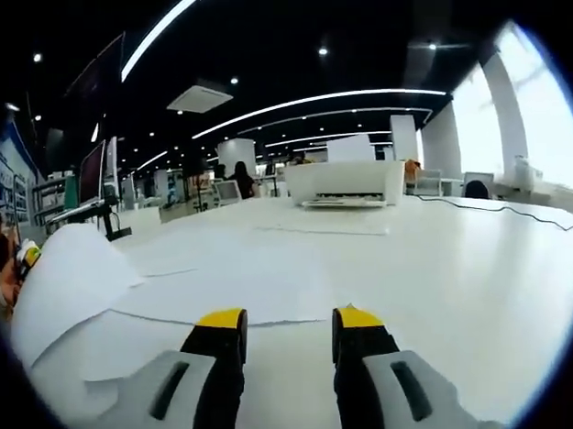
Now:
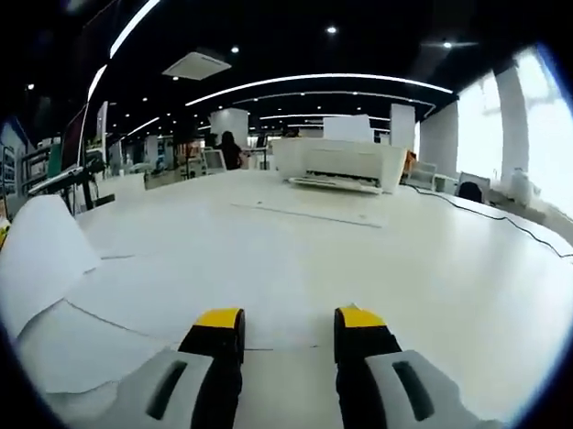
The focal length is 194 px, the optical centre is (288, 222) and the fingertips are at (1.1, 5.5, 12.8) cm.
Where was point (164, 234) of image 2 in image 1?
[196, 256]
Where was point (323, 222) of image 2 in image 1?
[334, 237]
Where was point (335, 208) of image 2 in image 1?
[344, 225]
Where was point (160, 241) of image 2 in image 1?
[194, 261]
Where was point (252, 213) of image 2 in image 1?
[271, 235]
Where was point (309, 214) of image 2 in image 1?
[321, 232]
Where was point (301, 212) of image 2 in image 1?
[314, 231]
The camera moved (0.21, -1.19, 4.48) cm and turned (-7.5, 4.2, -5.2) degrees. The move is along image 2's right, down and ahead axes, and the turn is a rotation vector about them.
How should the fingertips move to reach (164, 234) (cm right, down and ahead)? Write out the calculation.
Same point in image 1: (196, 256)
Lens distortion: too large to triangulate
Estimated depth ≈ 24.0 cm
Right of the camera ≈ -18.0 cm
Down from the camera ≈ 1.7 cm
Offset = (right, down, depth) − fingertips = (-18.0, 1.7, 24.0) − (1.1, 5.5, 12.8) = (-19.1, -3.8, 11.2) cm
If I closed now, would that point be between the fingertips? no
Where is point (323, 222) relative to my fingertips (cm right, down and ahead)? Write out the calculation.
Same point in image 1: (334, 237)
Lens distortion: small
Without the rotation = (334, 237) rotated by (7.5, -4.2, 5.2) degrees = (319, 215)
Shift in y = 215 − 222 = -7 px, too small to triangulate
Estimated depth ≈ 30.0 cm
Right of the camera = (x − centre x) × depth ÷ focal length = (323 − 288) × 30.0 ÷ 194 = 5.4 cm
Down from the camera = (y − centre y) × depth ÷ focal length = (222 − 222) × 30.0 ÷ 194 = 0.0 cm
Offset = (right, down, depth) − fingertips = (5.4, 0.0, 30.0) − (1.1, 5.5, 12.8) = (4.3, -5.5, 17.2) cm
If I closed now, would that point be between the fingertips? no
